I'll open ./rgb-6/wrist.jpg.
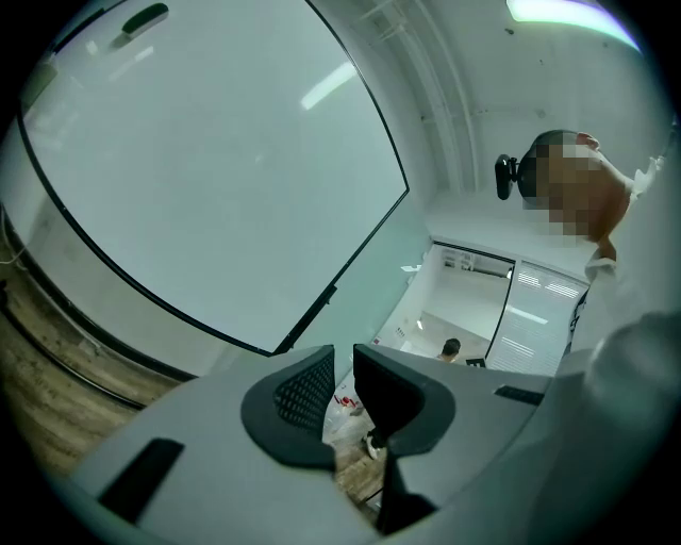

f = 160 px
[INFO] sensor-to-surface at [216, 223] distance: 0.31 metres
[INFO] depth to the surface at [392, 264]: 1.37 metres
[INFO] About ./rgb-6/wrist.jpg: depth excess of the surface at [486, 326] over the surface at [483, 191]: 0.50 metres
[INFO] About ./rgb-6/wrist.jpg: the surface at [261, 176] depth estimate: 0.34 metres
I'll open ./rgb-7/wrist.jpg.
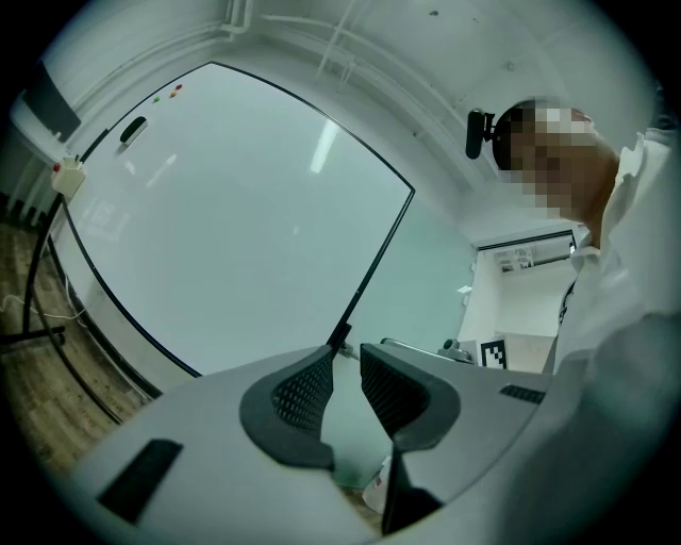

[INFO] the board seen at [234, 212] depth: 0.36 metres
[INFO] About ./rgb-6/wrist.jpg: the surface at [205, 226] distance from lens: 0.30 metres
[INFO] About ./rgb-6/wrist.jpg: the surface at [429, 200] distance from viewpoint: 1.95 metres
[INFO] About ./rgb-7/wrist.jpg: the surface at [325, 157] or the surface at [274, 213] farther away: The surface at [325, 157]
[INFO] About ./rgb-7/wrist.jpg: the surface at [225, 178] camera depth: 0.35 metres
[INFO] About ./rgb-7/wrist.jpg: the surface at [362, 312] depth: 0.92 metres
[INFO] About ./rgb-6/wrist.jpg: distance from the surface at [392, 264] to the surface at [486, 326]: 2.41 metres
